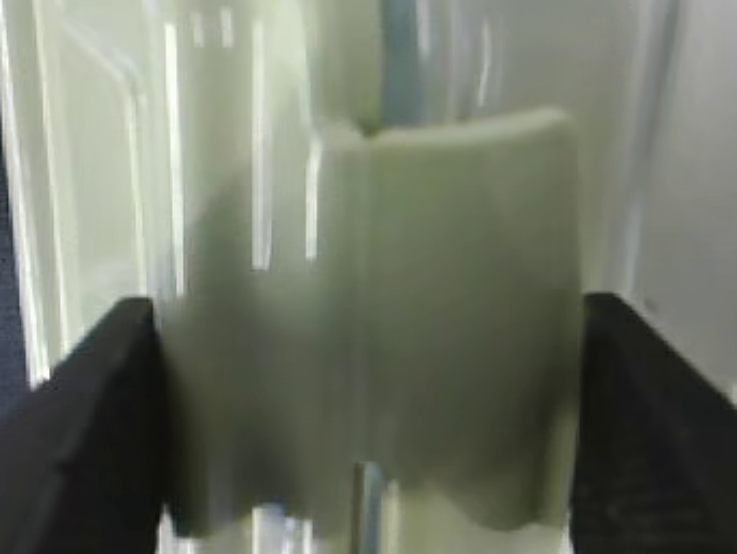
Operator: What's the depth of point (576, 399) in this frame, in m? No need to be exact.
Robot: 0.11m
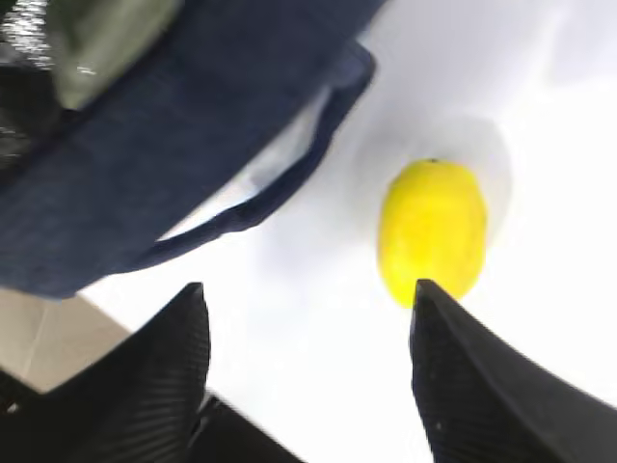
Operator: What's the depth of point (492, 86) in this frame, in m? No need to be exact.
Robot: 0.27m
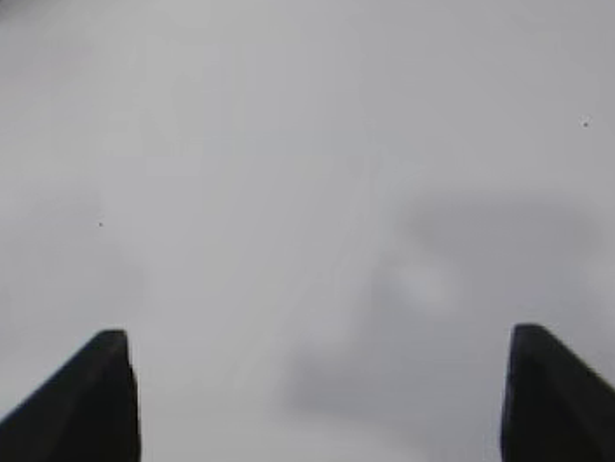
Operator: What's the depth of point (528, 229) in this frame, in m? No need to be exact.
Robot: 0.45m
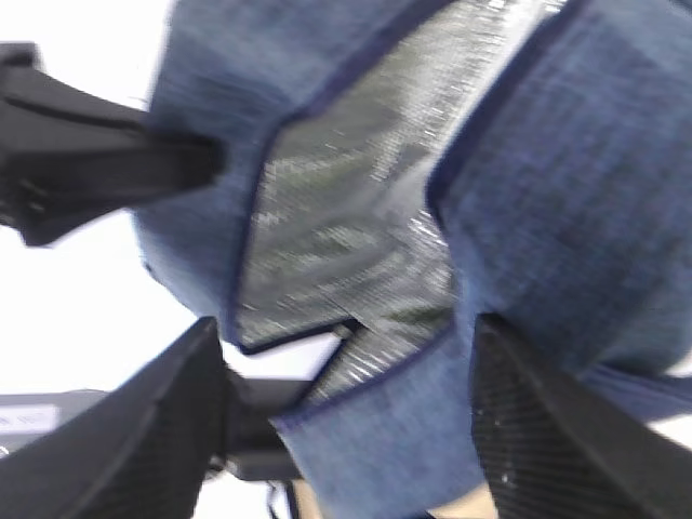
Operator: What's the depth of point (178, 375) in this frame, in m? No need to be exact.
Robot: 0.09m
